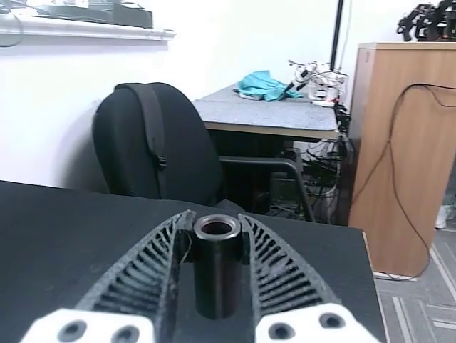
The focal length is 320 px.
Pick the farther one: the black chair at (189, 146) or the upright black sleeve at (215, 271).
The black chair.
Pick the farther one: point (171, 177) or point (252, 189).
Point (252, 189).
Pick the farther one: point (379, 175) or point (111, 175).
Point (379, 175).
